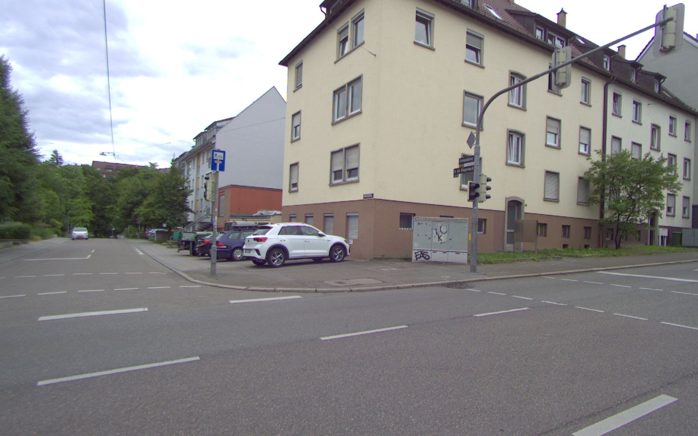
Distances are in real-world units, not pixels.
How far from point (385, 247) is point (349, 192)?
9.43 ft

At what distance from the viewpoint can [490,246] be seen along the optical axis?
64.5 feet

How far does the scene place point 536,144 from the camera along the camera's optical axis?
21610 mm

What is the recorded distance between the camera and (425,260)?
14549 millimetres

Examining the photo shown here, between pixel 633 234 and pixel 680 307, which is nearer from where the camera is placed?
pixel 680 307

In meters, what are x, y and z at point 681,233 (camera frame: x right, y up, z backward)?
(24.03, -1.09, -28.71)

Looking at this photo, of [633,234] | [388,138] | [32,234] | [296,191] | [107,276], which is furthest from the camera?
[32,234]

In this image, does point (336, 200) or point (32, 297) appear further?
point (336, 200)

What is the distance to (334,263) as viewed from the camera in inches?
550

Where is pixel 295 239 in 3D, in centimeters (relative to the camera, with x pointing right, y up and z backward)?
(-198, -75, -1446)

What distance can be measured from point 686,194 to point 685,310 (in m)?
32.8

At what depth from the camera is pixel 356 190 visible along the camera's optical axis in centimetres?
1684

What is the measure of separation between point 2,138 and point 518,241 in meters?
28.4

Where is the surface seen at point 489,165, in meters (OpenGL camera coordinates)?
(6.99, 2.50, -19.65)

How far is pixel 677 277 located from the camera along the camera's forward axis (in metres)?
12.0

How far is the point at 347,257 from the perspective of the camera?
16.1 metres

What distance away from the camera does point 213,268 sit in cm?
1290

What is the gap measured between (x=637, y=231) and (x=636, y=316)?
2616 centimetres

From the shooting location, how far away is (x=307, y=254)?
48.5ft

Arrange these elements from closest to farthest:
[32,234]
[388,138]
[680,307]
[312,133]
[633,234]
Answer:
1. [680,307]
2. [388,138]
3. [312,133]
4. [633,234]
5. [32,234]

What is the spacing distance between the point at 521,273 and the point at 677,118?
2891 centimetres

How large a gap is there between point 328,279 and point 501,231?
13.0 meters

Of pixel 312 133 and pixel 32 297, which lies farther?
pixel 312 133
